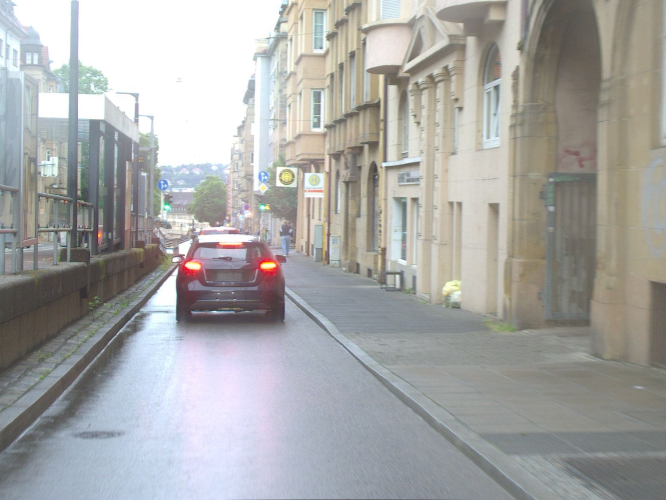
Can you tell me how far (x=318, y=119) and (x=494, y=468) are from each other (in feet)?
163

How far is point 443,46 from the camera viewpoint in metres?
28.2

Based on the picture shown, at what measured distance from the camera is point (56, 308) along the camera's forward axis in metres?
15.8

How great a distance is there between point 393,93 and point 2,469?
29920 mm

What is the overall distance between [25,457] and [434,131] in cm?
2179

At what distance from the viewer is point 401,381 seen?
14614 mm

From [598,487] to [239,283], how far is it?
14414 millimetres

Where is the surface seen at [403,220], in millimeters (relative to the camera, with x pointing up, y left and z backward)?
(746, -1781, -36284)

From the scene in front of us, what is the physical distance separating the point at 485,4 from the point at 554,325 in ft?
17.6

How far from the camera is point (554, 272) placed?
19899mm

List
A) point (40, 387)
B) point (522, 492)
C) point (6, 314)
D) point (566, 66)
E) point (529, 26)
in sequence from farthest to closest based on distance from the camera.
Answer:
point (529, 26)
point (566, 66)
point (40, 387)
point (6, 314)
point (522, 492)

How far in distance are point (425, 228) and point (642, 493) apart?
80.4ft

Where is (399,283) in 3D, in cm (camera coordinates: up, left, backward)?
(-84, -169, -3642)

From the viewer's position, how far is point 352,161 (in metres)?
50.7

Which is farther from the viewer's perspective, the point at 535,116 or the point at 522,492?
the point at 535,116

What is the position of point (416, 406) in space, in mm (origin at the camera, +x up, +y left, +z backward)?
(-1335, -716, -12298)

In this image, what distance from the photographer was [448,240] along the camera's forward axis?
2747 cm

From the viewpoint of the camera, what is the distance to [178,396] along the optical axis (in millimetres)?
13496

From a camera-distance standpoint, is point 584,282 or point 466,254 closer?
point 584,282

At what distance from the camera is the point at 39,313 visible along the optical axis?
560 inches

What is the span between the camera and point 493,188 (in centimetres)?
2382

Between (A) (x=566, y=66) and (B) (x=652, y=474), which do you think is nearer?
(B) (x=652, y=474)

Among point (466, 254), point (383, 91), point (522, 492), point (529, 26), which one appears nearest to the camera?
point (522, 492)
